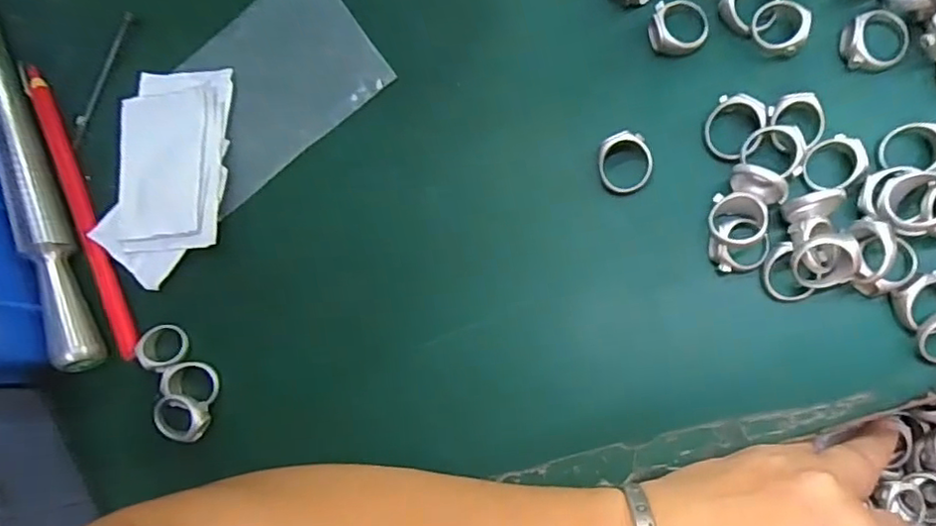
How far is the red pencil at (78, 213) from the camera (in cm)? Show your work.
Edge pixels: (31, 67), (133, 360)
Physical span across the line of sight ≈ 15.6 cm
Span in the image = √((133 - 31)² + (360 - 67)²) = 310 px
Focal length ≈ 590 px
Distance = focal length · physical span / span in the image = 590 · 15.6 / 310 = 29.7 cm
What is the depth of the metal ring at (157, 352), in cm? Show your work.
Edge pixels: (135, 348), (190, 347)
Physical span across the line of sight ≈ 2.7 cm
Span in the image = √((190 - 135)² + (348 - 347)²) = 55 px
Distance = focal length · physical span / span in the image = 590 · 2.7 / 55 = 29.0 cm
